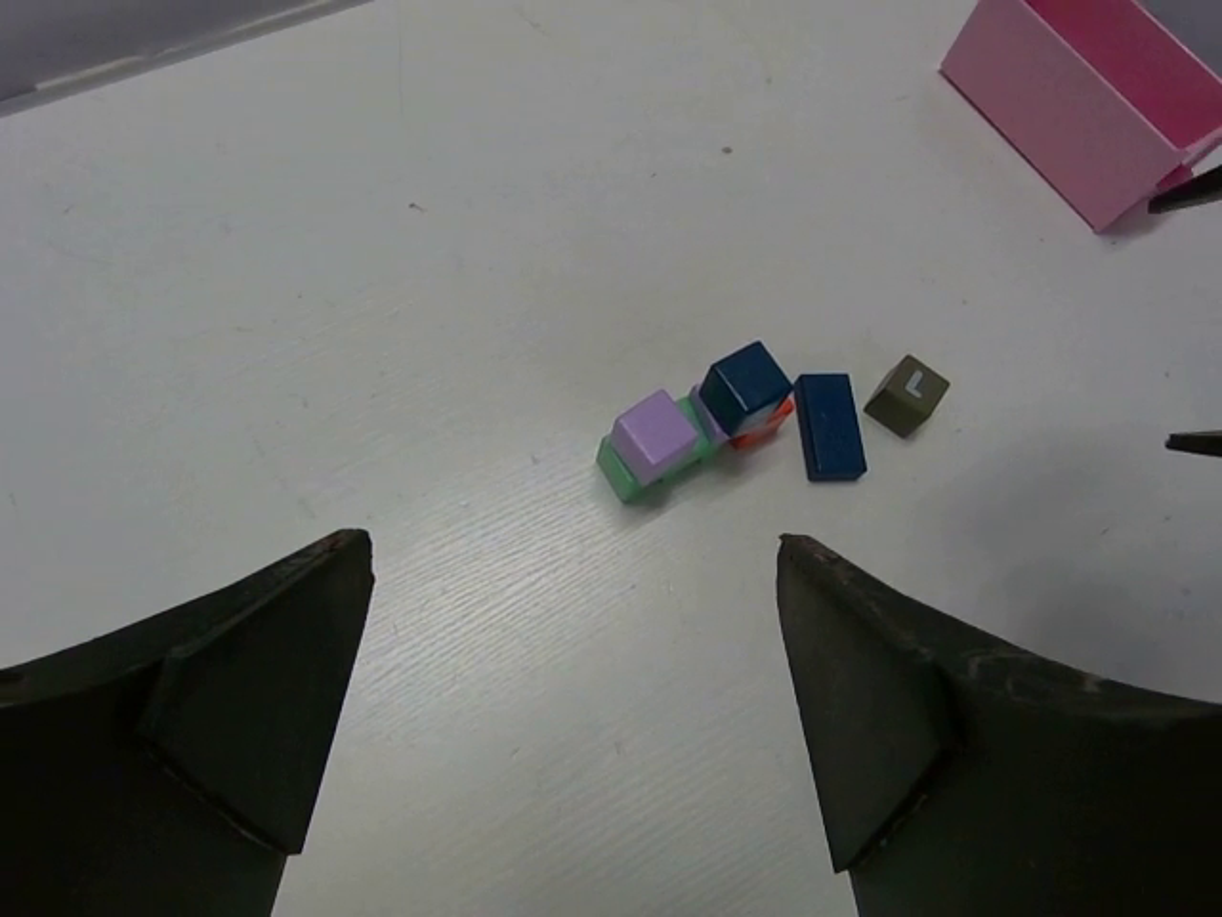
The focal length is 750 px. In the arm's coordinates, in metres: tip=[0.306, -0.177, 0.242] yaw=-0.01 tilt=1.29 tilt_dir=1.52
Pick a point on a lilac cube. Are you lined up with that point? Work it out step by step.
Lilac cube: at (652, 434)
Going straight down, the gripper lands at: (526, 685)
Error right in the image ≈ 0.052 m
Error up in the image ≈ 0.108 m
Image right, in the arm's axes = (cos(yaw), sin(yaw)) = (cos(-0.01), sin(-0.01)) = (1.000, -0.010)
Image up, in the arm's axes = (-sin(yaw), cos(yaw)) = (0.010, 1.000)
Move = error right × image right + error up × image up = 0.052 × (1.000, -0.010) + 0.108 × (0.010, 1.000) = (0.053, 0.107) m
New position = tip + move = (0.306, -0.177) + (0.053, 0.107) = (0.359, -0.070) m
Length of the move = √(0.053² + 0.107²) = 0.119 m
Lined up (within 0.02 m)? 0.119 ≥ 0.02, so no
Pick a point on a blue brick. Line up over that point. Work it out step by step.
Blue brick: at (833, 449)
Going straight down, the gripper lands at: (526, 685)
Error right in the image ≈ 0.161 m
Error up in the image ≈ 0.126 m
Image right, in the arm's axes = (cos(yaw), sin(yaw)) = (cos(-0.01), sin(-0.01)) = (1.000, -0.010)
Image up, in the arm's axes = (-sin(yaw), cos(yaw)) = (0.010, 1.000)
Move = error right × image right + error up × image up = 0.161 × (1.000, -0.010) + 0.126 × (0.010, 1.000) = (0.162, 0.124) m
New position = tip + move = (0.306, -0.177) + (0.162, 0.124) = (0.468, -0.053) m
Length of the move = √(0.162² + 0.124²) = 0.204 m
Lined up before moving (within 0.02 m)? 0.204 ≥ 0.02, so no
